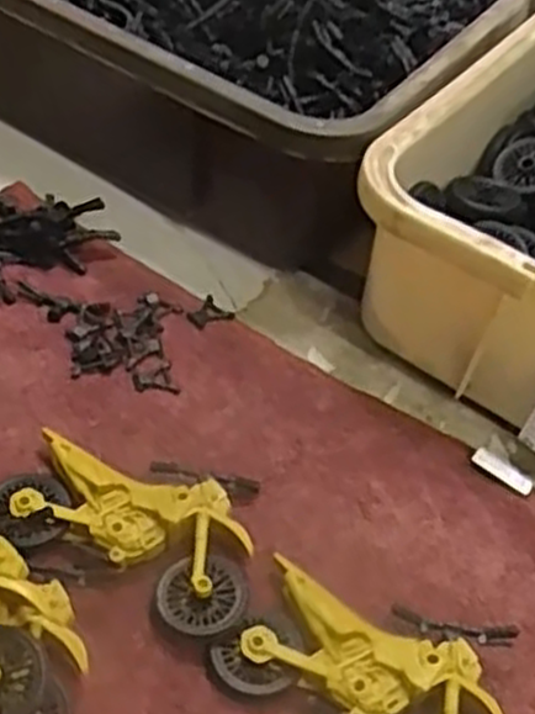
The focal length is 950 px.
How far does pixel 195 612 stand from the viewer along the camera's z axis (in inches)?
14.47

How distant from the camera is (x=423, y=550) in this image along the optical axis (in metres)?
0.413

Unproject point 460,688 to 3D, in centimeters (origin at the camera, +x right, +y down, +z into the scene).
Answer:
(7.2, 12.4, 35.1)

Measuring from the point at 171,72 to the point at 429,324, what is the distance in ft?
0.563

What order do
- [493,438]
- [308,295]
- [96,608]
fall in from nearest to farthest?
[96,608]
[493,438]
[308,295]

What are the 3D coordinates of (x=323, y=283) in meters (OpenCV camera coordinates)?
(0.030, -0.039, 0.524)

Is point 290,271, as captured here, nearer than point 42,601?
No

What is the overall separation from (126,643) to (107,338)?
15.8 cm

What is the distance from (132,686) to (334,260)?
0.867 feet

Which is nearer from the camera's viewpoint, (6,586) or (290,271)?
(6,586)

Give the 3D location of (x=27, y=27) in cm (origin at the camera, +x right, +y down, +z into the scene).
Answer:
(-12.7, -17.3, 50.5)

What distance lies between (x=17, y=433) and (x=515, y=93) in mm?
326

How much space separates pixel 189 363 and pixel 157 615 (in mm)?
137

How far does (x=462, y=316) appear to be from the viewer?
43.4 cm

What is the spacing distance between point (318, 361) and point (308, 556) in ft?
0.385

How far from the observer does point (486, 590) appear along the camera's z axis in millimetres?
403

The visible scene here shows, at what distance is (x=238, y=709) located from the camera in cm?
35.4

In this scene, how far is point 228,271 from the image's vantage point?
20.69 inches

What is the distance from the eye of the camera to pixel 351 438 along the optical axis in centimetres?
44.8

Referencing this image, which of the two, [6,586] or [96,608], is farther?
[96,608]

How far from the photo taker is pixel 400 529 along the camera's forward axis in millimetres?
420

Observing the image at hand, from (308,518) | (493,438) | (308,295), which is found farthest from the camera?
(308,295)

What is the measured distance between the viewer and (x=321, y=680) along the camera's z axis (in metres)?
0.354
